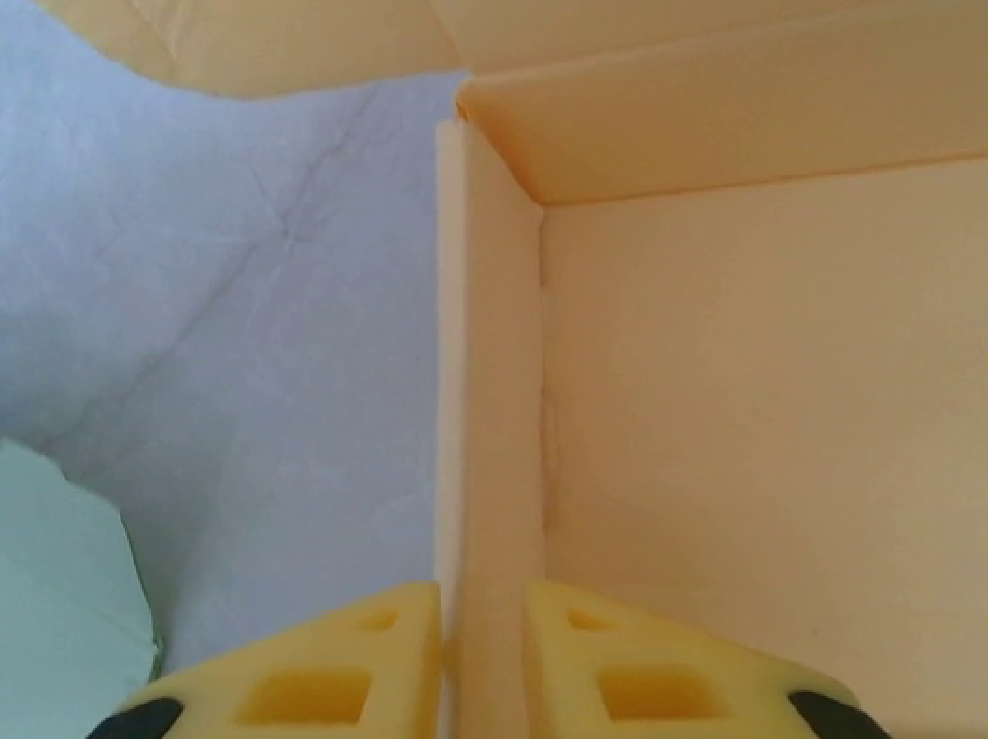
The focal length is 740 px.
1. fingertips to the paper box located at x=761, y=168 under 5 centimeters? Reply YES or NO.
NO.
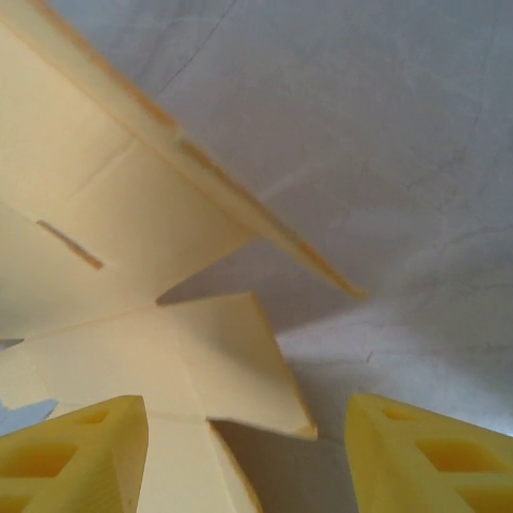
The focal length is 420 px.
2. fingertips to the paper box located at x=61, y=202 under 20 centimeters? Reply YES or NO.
YES.
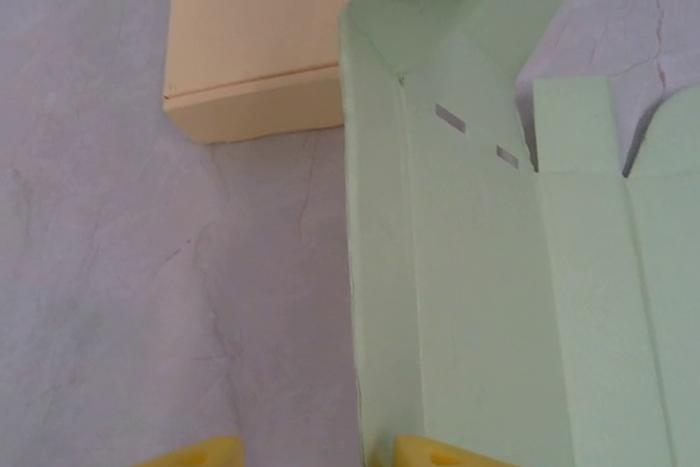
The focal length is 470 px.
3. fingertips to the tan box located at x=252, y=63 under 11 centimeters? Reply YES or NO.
NO.
